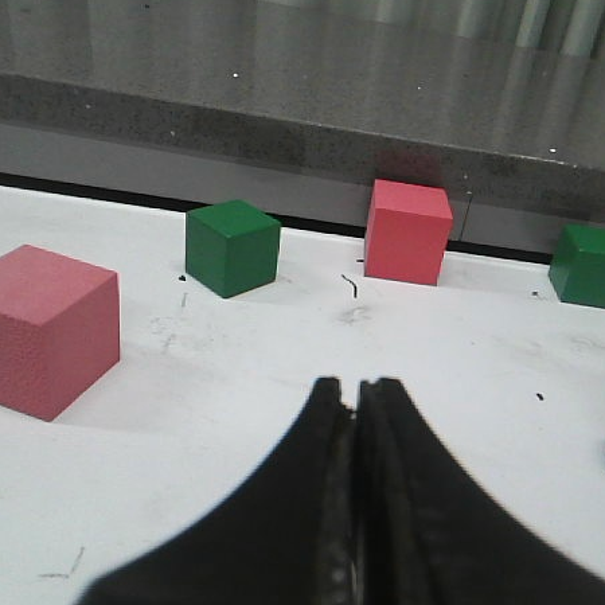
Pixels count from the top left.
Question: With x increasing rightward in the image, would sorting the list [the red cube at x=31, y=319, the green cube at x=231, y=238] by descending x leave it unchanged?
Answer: no

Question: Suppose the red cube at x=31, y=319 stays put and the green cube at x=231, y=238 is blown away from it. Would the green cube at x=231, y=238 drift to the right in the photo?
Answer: yes

